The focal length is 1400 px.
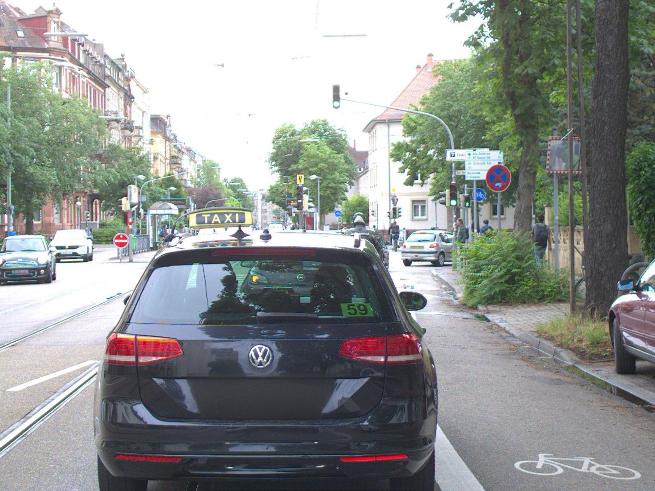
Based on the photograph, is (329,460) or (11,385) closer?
(329,460)

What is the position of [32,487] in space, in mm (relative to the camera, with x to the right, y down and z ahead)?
(-1684, 1374, 7988)

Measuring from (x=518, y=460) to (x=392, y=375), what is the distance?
3.18 meters

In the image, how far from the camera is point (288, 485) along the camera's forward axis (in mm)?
6403

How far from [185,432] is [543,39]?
68.5ft

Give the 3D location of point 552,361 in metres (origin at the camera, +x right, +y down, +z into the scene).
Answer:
(2.67, 1.37, 16.74)

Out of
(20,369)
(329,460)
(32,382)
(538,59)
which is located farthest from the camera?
(538,59)

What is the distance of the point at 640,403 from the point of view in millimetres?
12767

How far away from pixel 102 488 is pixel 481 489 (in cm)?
233

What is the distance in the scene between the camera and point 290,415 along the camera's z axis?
6.46m

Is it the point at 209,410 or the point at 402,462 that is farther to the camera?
the point at 402,462

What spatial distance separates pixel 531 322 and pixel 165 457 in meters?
17.0

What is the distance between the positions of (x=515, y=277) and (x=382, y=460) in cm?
2164

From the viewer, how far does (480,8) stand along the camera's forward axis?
87.2ft

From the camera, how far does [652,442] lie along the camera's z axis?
10.4 meters

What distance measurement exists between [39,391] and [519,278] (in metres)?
16.7

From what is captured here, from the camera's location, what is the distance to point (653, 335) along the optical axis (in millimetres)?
14040

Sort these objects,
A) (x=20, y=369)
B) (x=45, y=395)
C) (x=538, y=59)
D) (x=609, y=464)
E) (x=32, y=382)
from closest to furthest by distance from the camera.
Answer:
(x=609, y=464) < (x=45, y=395) < (x=32, y=382) < (x=20, y=369) < (x=538, y=59)

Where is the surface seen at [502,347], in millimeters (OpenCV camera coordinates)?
(2292, 1324, 18408)

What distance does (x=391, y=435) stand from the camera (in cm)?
644

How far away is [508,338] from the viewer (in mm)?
19826

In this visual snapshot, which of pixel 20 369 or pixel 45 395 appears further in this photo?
pixel 20 369

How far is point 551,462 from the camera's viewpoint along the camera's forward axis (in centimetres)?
923
